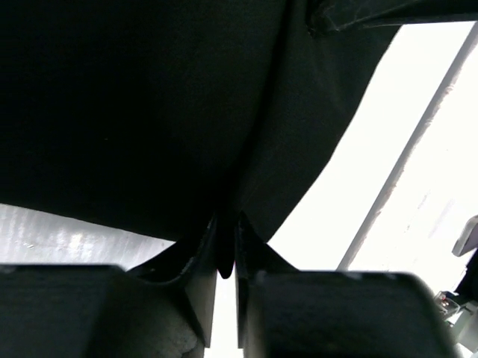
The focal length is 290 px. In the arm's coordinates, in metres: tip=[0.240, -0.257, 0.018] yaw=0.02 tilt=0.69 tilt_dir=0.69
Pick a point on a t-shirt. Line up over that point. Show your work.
T-shirt: pixel (149, 112)
Spot straight below the gripper: (225, 214)
Error right in the image ~ -0.029 m
Error up in the image ~ 0.055 m
Image right, in the arm's axes = (cos(yaw), sin(yaw)) = (cos(0.02), sin(0.02)) = (1.000, 0.020)
Image up, in the arm's axes = (-sin(yaw), cos(yaw)) = (-0.020, 1.000)
Move = error right * image right + error up * image up = -0.029 * (1.000, 0.020) + 0.055 * (-0.020, 1.000) = (-0.030, 0.054) m
Goal = tip + move = (0.240, -0.257) + (-0.030, 0.054) = (0.210, -0.203) m
Distance to move = sqrt((-0.030)**2 + 0.054**2) = 0.062 m
Lined up before the move (within 0.02 m)? 0.062 >= 0.02, so no
